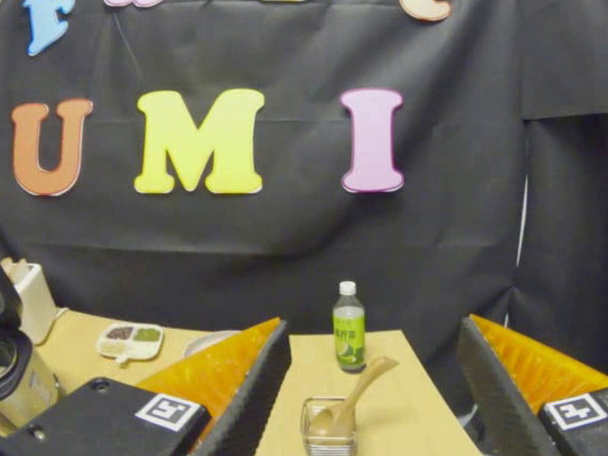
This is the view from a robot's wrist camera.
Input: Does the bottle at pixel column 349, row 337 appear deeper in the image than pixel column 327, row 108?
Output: No.
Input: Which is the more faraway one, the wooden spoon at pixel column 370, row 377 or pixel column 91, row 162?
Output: Pixel column 91, row 162, by depth.
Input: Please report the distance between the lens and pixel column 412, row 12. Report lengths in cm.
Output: It's roughly 80.7 cm from the lens.
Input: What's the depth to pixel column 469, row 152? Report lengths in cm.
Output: The depth is 88.1 cm.
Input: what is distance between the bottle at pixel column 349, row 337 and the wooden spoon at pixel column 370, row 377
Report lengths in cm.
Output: Around 20.5 cm, point to point.
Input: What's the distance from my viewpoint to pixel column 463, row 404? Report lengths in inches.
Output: Close to 42.0 in.
